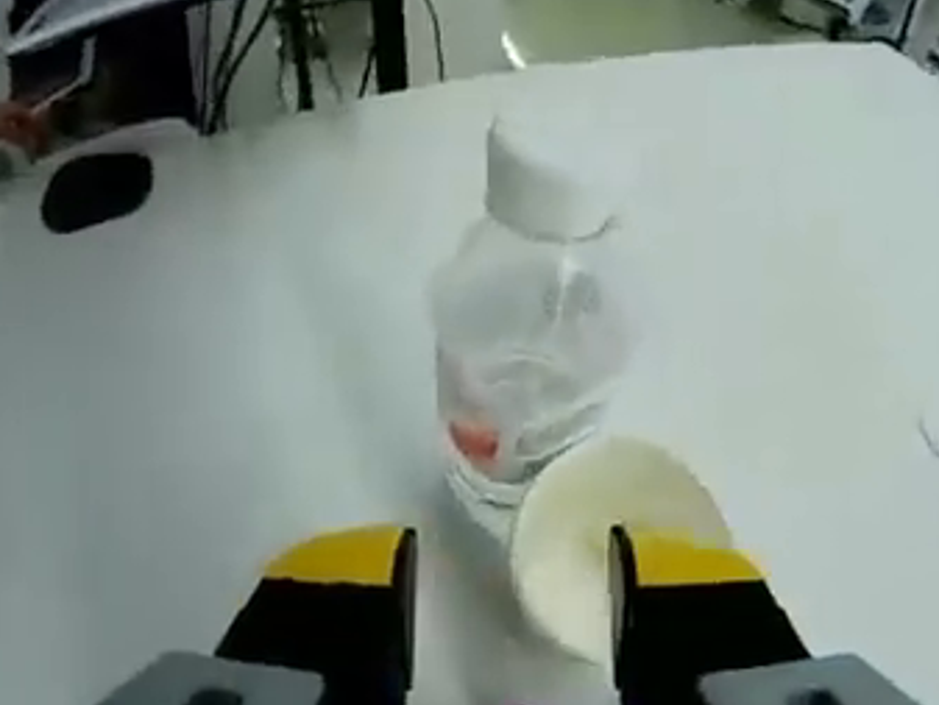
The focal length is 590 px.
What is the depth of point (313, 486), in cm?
24.5
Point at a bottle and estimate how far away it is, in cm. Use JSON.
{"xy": [530, 296], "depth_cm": 14.7}
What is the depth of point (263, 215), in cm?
37.7
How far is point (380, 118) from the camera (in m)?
0.471
